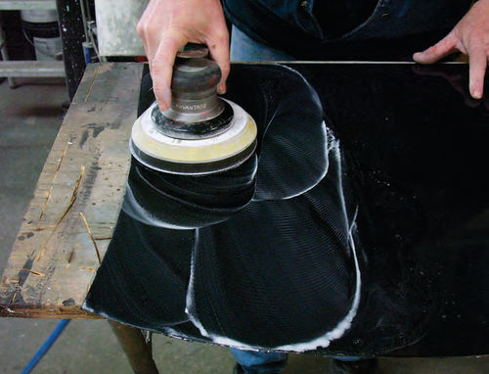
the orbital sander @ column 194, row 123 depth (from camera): 823 mm.
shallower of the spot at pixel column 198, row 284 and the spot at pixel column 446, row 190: The spot at pixel column 198, row 284.
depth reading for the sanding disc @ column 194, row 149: 804 mm.
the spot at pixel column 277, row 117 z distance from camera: 926 mm.
